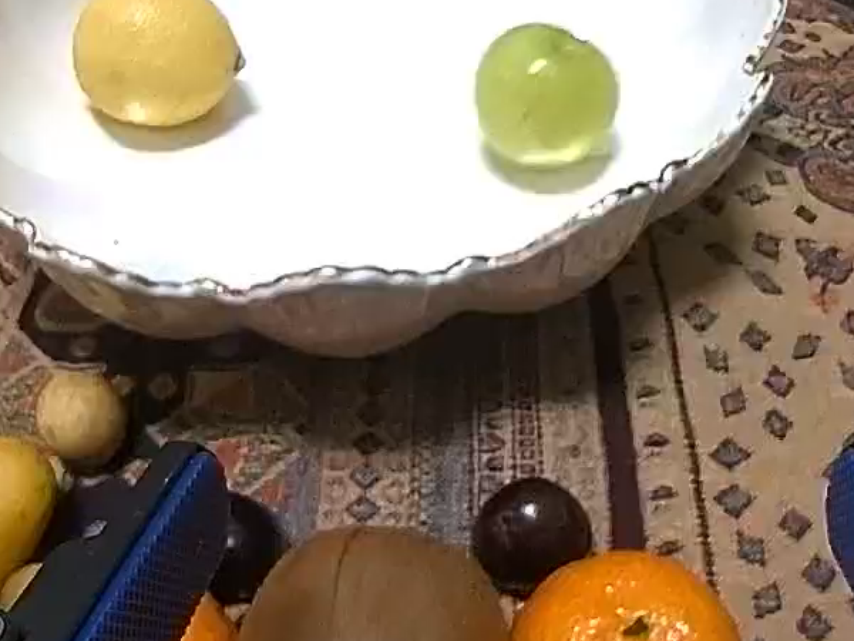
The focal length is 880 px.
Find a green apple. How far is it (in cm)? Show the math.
Pixel: (545, 96)
Opposite edges: (543, 174), (549, 23)
Size in pixels = √((549 − 543)² + (174 − 23)²) = 151 px
Physical size ≈ 4.9 cm
Distance from the camera = focal length × physical size / size in pixels = 880 × 4.9 / 151 = 28.6 cm
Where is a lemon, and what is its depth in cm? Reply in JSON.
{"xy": [154, 49], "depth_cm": 28.0}
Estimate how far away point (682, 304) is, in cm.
26.6
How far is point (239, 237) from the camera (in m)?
0.28
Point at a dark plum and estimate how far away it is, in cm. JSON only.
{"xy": [538, 533], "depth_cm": 18.7}
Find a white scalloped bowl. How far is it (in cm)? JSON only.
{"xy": [357, 281], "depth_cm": 17.5}
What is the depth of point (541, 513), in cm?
18.9
